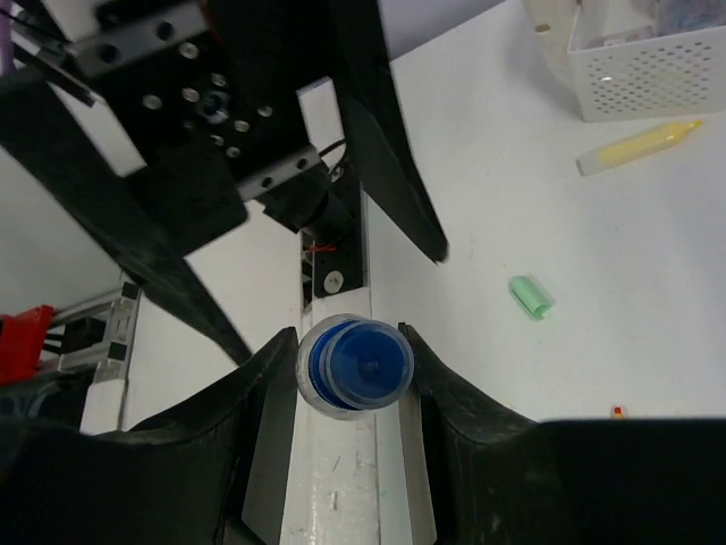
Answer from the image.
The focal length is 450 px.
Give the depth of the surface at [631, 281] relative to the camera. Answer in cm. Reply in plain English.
Depth: 39.4 centimeters.
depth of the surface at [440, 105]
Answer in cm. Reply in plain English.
58.9 centimeters.
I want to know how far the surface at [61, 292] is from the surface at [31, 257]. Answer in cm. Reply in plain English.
About 13.2 centimeters apart.
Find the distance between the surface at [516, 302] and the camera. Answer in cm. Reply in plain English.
About 44.3 centimeters from the camera.
